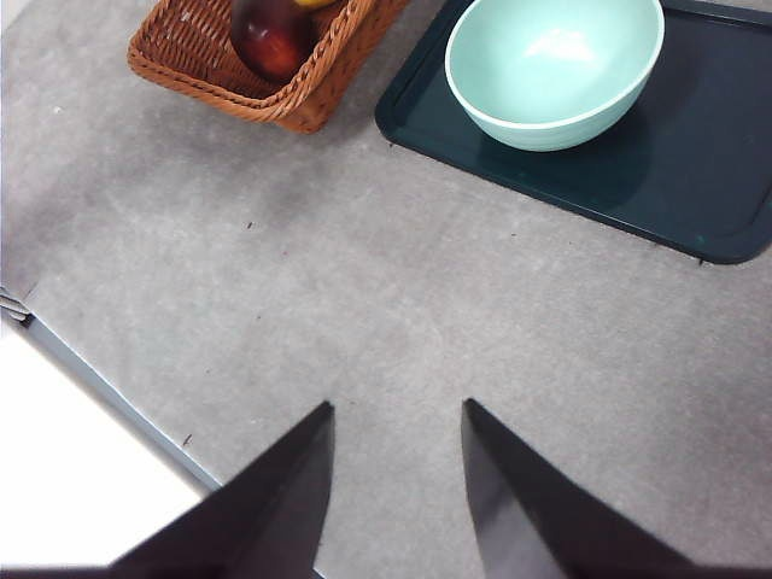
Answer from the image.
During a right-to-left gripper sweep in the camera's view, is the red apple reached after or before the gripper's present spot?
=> After.
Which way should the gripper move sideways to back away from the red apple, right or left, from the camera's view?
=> Right.
